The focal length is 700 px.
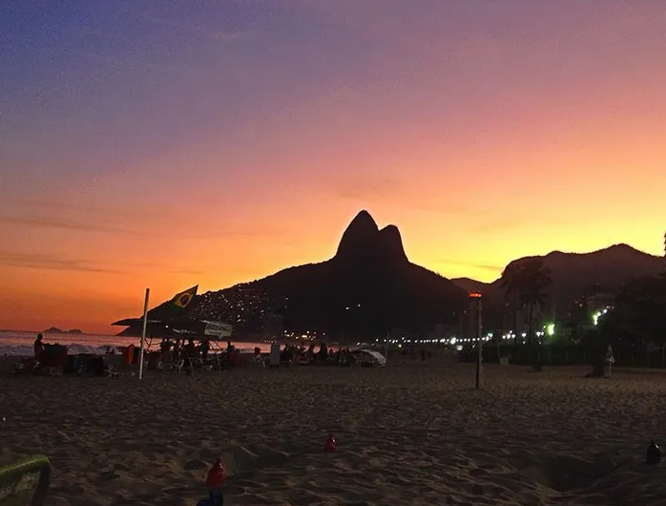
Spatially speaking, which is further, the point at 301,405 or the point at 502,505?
the point at 301,405

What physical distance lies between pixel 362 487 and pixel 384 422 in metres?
5.12

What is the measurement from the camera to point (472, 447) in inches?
347

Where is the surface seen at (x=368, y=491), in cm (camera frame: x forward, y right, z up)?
(633, 32, -215)

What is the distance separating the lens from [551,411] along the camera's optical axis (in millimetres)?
13578

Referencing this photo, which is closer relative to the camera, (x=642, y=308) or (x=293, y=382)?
(x=293, y=382)

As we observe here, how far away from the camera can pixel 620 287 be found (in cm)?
5546

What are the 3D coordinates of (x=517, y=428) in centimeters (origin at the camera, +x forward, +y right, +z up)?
(1078, 284, -270)

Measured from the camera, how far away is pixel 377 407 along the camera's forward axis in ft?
46.7

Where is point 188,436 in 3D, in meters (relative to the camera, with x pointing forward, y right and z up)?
(9.51, -1.97, -2.50)

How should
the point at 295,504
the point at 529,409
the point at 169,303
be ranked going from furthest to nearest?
1. the point at 169,303
2. the point at 529,409
3. the point at 295,504

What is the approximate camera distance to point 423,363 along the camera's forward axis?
54.5m

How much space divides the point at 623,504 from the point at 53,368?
19.9 m

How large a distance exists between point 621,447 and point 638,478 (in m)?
2.12

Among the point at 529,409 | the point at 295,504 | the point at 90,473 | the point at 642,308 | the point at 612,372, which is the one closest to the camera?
the point at 295,504

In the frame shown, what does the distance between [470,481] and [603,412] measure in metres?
7.81

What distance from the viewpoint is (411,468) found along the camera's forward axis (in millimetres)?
7393

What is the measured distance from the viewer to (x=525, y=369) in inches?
1608

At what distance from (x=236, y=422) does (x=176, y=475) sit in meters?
4.06

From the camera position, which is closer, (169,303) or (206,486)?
(206,486)

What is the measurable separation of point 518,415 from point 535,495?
6272 millimetres

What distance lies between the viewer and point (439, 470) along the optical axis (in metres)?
7.33

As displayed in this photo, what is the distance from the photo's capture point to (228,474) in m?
7.37
